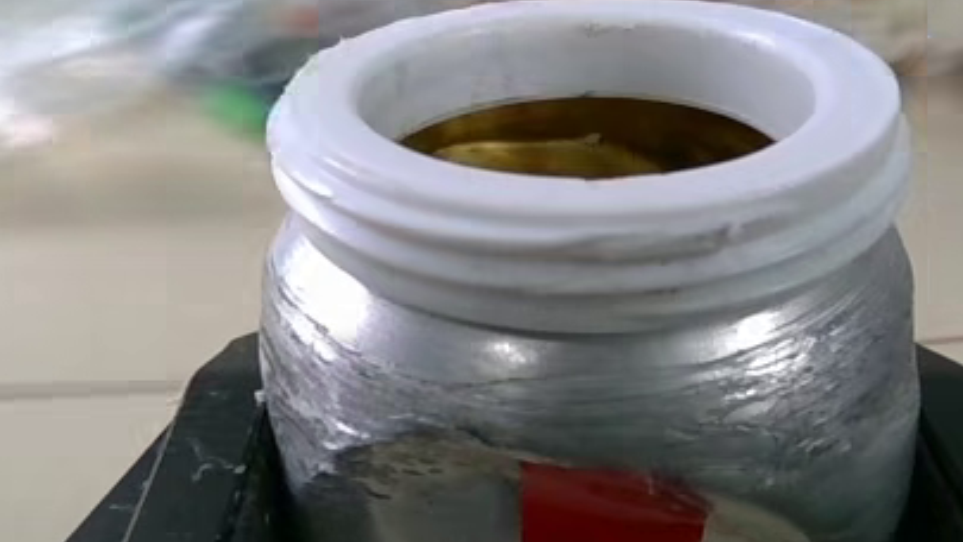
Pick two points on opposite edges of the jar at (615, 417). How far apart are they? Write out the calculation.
Physical size ≈ 4.6 cm
Opposite edges: (269, 417), (916, 417)
Apparent size = 916 − 269 = 647 px
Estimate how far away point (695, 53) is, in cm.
7.2
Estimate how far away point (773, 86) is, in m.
0.07
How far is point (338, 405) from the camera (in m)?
0.06
